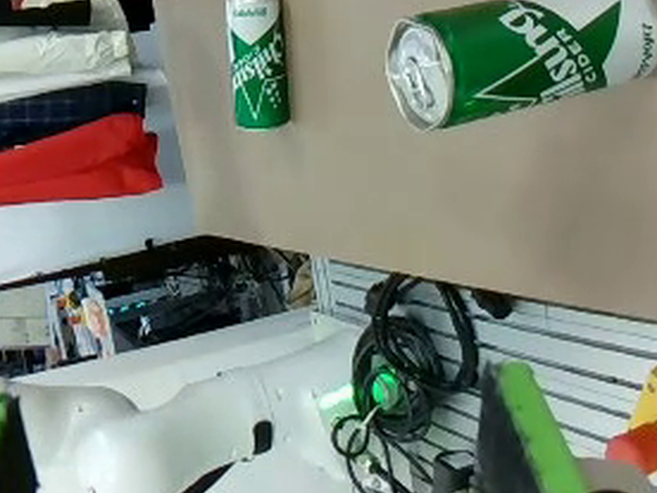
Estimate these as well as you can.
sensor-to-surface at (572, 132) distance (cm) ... 48
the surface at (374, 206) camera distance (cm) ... 72
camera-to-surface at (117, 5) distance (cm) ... 213
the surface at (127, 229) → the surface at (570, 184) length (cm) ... 251
